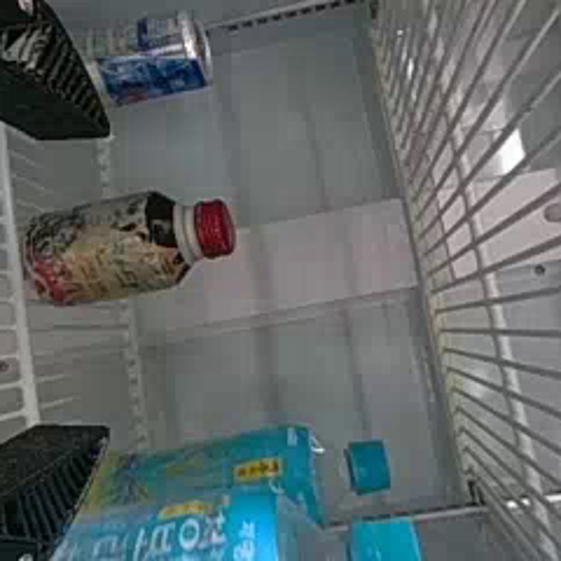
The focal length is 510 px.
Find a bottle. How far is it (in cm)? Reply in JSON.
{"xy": [108, 251], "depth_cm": 31.6}
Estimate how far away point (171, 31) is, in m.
0.34
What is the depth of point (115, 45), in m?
0.34
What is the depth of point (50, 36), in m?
0.14
